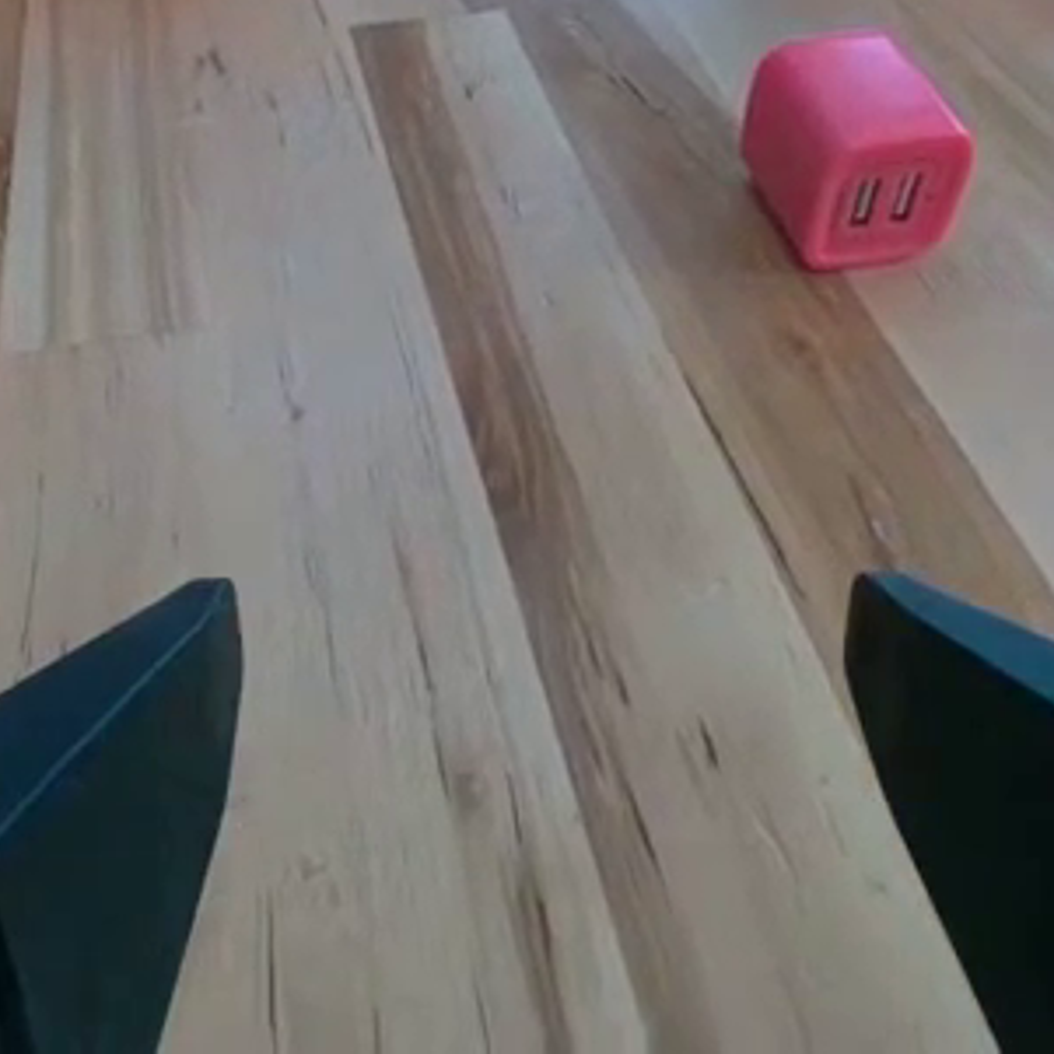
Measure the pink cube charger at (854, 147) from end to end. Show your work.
Physical span ≈ 5.2 cm
Endpoints: (794, 41), (916, 254)
Apparent span = √((916 − 794)² + (254 − 41)²) = 245 px
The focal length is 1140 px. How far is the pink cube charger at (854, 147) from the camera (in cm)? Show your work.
Distance = focal length × physical span / apparent span = 1140 × 5.2 / 245 = 24.2 cm
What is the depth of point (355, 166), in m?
0.269
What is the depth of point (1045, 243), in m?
0.249
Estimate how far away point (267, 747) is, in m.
0.170
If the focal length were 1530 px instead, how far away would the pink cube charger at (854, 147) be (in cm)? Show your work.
Distance = focal length × physical span / apparent span = 1530 × 5.2 / 245 = 32.5 cm
